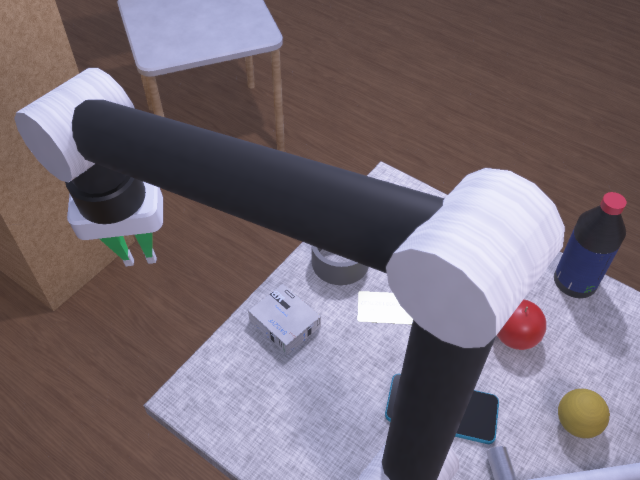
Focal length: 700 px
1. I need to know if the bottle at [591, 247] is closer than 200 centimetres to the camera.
yes
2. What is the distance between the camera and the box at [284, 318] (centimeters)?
100.0 centimetres
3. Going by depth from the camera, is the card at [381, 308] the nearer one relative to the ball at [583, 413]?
no
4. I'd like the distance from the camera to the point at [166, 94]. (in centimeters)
262.5 centimetres
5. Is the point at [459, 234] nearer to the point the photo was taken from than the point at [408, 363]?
yes
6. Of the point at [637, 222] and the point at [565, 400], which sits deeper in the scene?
the point at [637, 222]
